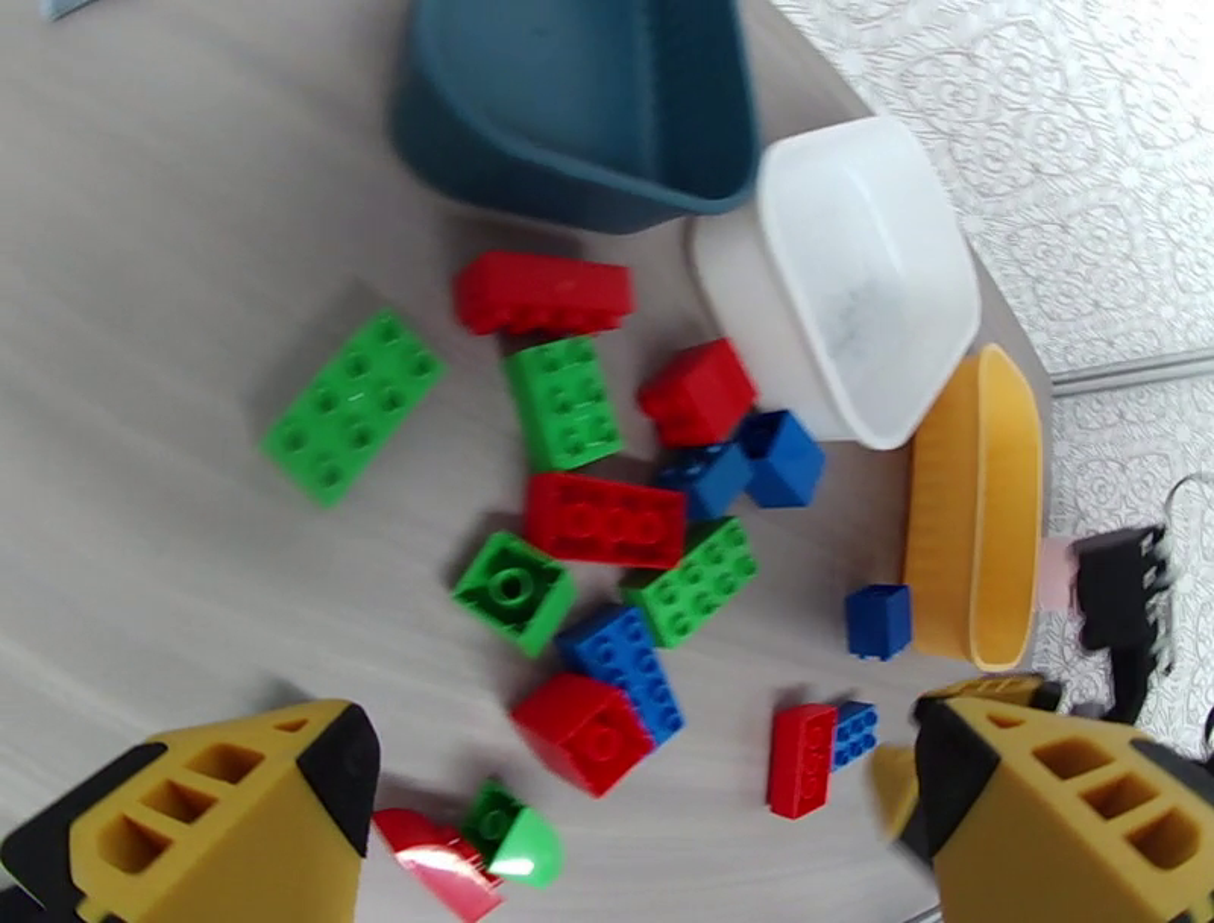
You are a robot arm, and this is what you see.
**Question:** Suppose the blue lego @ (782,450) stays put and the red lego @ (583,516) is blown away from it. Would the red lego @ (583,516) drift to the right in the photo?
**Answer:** no

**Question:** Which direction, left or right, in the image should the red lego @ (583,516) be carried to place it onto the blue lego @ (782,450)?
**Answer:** right

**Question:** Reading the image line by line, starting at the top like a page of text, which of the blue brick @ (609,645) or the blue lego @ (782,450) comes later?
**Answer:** the blue brick

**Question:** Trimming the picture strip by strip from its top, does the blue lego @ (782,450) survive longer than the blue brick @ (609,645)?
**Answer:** no

